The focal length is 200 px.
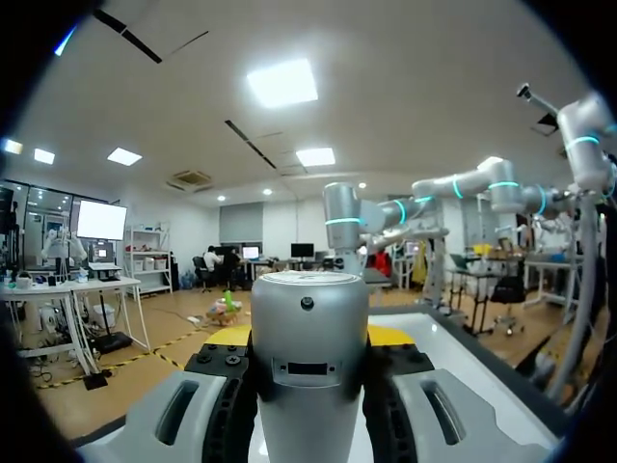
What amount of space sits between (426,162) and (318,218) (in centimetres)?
289.9

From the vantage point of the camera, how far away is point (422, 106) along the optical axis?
5.923 ft

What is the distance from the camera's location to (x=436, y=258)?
206.5cm

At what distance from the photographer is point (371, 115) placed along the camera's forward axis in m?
2.149

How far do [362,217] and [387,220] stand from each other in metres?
0.137

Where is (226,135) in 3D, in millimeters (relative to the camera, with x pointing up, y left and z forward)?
(1447, 1225, 2419)

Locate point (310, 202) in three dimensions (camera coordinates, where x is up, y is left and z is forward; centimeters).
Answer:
(93.3, 6.3, 517.1)

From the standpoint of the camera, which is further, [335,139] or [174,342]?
[335,139]

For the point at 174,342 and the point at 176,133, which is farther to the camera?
the point at 176,133

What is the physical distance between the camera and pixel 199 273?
452.2 centimetres

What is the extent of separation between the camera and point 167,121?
1.741m

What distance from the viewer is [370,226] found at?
620mm

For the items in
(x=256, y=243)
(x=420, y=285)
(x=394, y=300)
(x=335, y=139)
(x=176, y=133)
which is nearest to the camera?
(x=176, y=133)

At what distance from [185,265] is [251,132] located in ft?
12.848

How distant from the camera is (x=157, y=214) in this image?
386.3cm

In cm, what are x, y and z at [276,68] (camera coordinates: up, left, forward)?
(148.5, 32.5, 130.7)

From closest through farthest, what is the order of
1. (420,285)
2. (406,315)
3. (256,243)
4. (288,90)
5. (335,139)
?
(406,315) → (288,90) → (335,139) → (420,285) → (256,243)

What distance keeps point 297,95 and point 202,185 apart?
3.537 m

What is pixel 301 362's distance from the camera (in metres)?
0.067

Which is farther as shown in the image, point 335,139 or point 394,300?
point 394,300

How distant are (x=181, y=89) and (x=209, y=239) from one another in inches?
183.84

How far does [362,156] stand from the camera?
334.3 cm

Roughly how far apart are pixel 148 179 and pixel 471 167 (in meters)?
6.968
